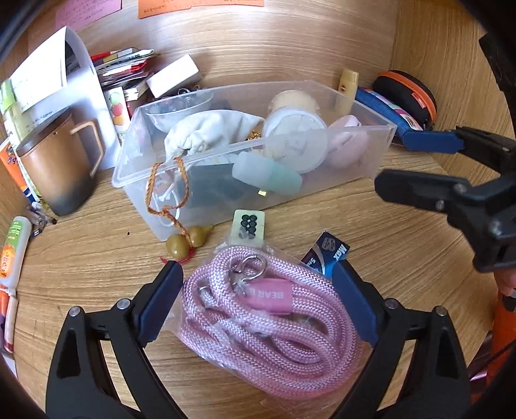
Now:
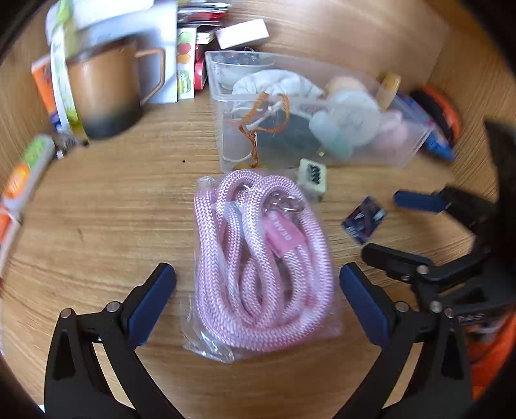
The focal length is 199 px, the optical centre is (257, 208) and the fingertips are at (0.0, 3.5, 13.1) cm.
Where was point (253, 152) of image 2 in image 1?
[177, 225]
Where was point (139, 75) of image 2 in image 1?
[83, 147]
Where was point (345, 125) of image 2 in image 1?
[283, 156]
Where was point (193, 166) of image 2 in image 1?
[136, 238]
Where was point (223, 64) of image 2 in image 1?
[158, 115]
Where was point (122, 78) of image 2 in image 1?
[65, 158]
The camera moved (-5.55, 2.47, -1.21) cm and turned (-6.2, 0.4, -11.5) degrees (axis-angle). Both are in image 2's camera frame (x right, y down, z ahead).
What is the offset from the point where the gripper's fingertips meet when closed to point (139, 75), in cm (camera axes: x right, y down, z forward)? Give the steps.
In image 1: (83, 147)
Lens distortion: too large to triangulate
Depth ≈ 16.7 cm
Right of the camera ≈ -14.4 cm
Down from the camera ≈ -16.2 cm
From the fingertips = (right, down, depth) − fingertips = (-14.4, -16.2, 16.7) − (0.0, 3.5, 13.1) = (-14.4, -19.7, 3.6) cm
Would the fingertips close on that exact spot? no
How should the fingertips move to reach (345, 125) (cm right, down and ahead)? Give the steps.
In image 1: (283, 156)
Lens distortion: too large to triangulate
Depth ≈ 14.8 cm
Right of the camera ≈ 7.6 cm
Down from the camera ≈ -7.2 cm
From the fingertips = (right, down, depth) − fingertips = (7.6, -7.2, 14.8) − (0.0, 3.5, 13.1) = (7.6, -10.7, 1.7) cm
Would the fingertips close on that exact spot? no
